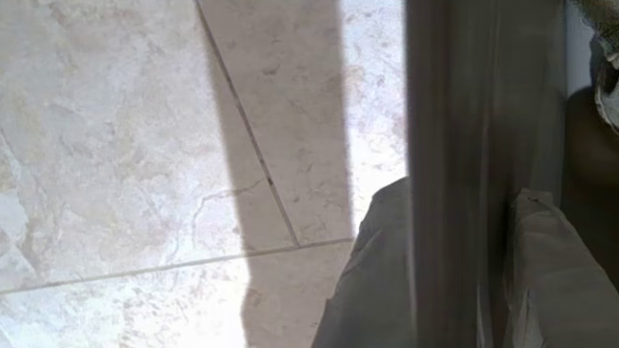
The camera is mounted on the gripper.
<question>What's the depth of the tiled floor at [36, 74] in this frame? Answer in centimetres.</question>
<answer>53.7</answer>
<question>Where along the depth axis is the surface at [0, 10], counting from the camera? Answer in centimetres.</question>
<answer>52.0</answer>
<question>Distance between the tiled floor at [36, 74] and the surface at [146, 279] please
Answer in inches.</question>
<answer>7.8</answer>
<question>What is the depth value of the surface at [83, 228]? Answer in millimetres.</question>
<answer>595</answer>
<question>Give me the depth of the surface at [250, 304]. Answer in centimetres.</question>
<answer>57.7</answer>
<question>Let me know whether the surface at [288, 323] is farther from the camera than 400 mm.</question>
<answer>yes</answer>
